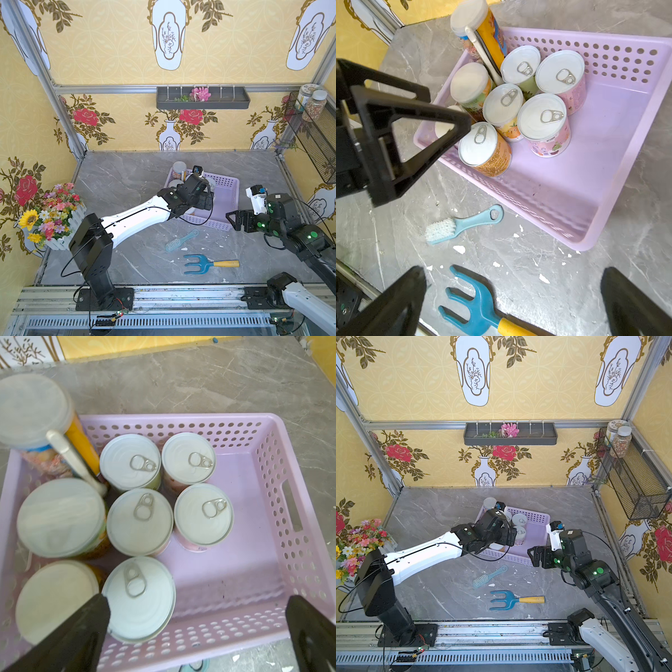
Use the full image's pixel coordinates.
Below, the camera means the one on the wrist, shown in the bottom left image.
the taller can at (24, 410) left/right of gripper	Left
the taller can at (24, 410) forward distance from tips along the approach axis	0.10 meters
